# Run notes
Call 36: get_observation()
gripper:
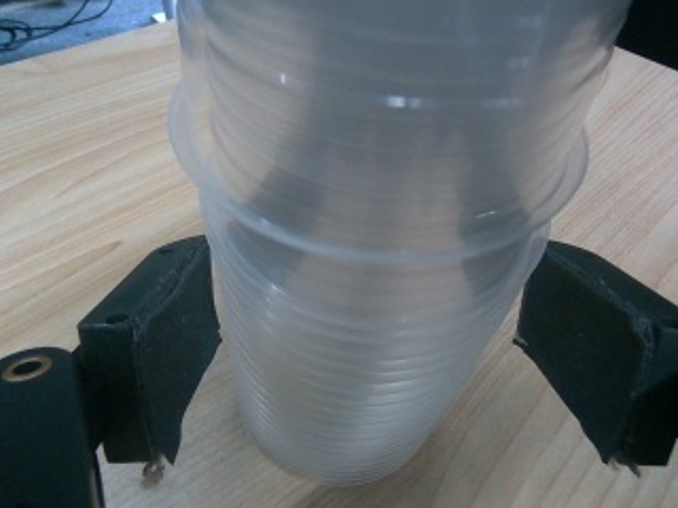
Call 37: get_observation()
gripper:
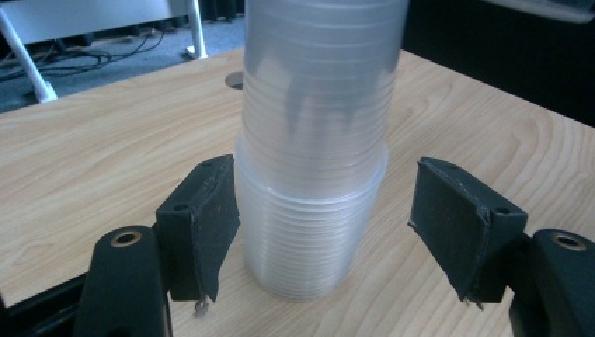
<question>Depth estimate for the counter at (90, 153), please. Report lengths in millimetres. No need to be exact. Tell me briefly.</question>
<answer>Its depth is about 266 mm.</answer>
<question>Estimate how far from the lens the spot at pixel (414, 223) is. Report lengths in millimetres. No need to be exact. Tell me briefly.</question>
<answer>I'd say 105 mm.</answer>
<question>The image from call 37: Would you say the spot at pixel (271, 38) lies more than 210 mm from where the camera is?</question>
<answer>No</answer>
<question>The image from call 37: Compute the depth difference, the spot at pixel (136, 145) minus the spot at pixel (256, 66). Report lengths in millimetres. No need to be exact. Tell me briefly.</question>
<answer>by 175 mm</answer>
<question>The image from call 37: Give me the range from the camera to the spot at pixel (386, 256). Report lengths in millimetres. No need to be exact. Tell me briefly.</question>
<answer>208 mm or so.</answer>
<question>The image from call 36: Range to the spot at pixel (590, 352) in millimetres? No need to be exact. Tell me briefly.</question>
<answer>Roughly 82 mm.</answer>
